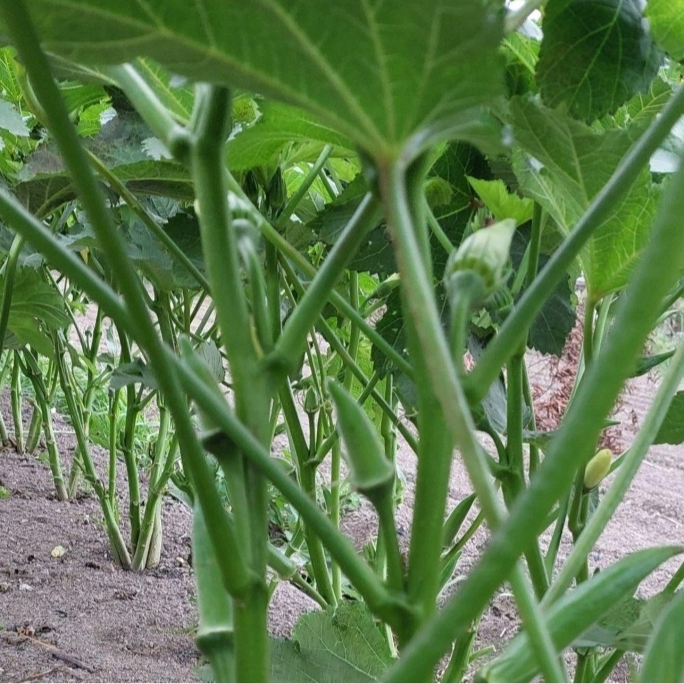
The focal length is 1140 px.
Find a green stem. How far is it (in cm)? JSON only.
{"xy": [240, 369], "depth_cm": 59.3}
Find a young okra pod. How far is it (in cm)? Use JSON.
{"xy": [361, 447], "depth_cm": 60.3}
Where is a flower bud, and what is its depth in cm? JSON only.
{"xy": [483, 254], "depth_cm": 61.9}
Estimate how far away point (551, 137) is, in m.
0.802
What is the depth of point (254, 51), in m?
0.584
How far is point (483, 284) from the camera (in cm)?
61.8
